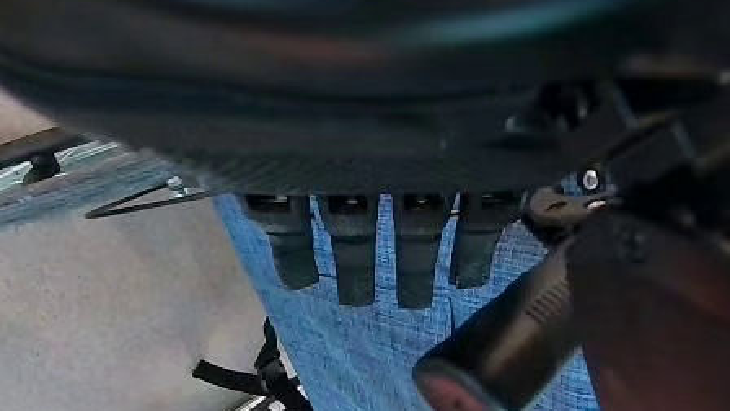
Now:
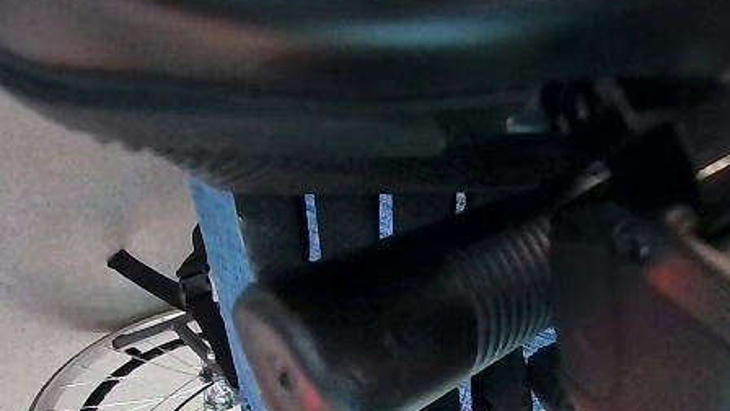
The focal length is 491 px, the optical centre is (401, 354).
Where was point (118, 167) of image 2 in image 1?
[182, 288]
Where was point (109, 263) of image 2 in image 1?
[194, 374]
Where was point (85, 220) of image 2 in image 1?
[168, 341]
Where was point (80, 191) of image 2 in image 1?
[159, 318]
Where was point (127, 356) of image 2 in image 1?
out of view
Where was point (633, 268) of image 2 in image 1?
on the gripper
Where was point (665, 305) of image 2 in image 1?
on the gripper
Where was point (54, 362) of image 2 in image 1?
out of view
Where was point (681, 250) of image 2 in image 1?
on the gripper
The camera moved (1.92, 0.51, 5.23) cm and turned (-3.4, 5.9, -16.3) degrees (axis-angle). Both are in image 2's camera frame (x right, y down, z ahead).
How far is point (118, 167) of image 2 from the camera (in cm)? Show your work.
In image 1: (182, 288)
Lens distortion: small
With the camera's turn undone = (182, 288) rotated by (3.4, -5.9, 16.3) degrees = (149, 184)
Parallax in x = 149 − 118 = 31 px
Pixels from centre = 149 − 401 = -252 px
Depth = (focal length × move right − pixels from centre × move ahead) / parallax = (491 × 1.92 − (-252) × 5.23) / 31 = (942.72 − (-1317.96)) / 31 = 2260.68 / 31 = 72.9 cm
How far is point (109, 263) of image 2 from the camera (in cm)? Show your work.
In image 1: (194, 374)
Lens distortion: small
With the camera's turn undone = (194, 374) rotated by (3.4, -5.9, 16.3) degrees = (139, 276)
Parallax in x = 139 − 109 = 30 px
Pixels from centre = 139 − 401 = -262 px
Depth = (focal length × move right − pixels from centre × move ahead) / parallax = (491 × 1.92 − (-262) × 5.23) / 30 = (942.72 − (-1370.26)) / 30 = 2312.98 / 30 = 77.1 cm
